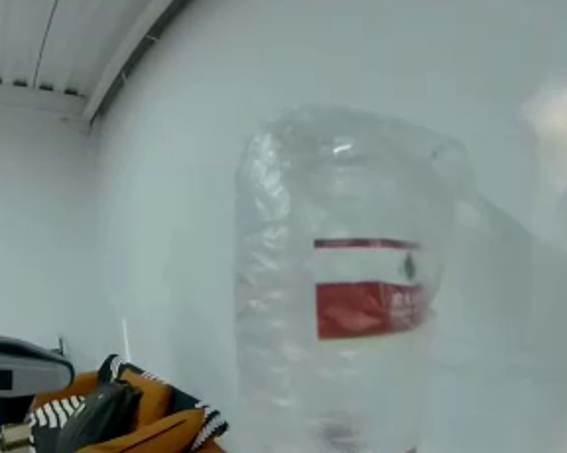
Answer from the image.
the depth at the bottle at (353, 290)? Answer in meters. Answer in a sentence.

Seen from the camera, the bottle at (353, 290) lies at a depth of 0.275 m.

the depth at the spot at (302, 211)? Answer in meters. Answer in a sentence.

Seen from the camera, the spot at (302, 211) lies at a depth of 0.308 m.

the depth at the spot at (156, 243)? Answer in meters. Answer in a sentence.

Seen from the camera, the spot at (156, 243) lies at a depth of 1.442 m.

the depth at the spot at (558, 312)? Answer in meters. Answer in a sentence.

Seen from the camera, the spot at (558, 312) lies at a depth of 0.330 m.

the depth at the spot at (495, 211)? Answer in meters. Answer in a sentence.

Seen from the camera, the spot at (495, 211) lies at a depth of 0.440 m.

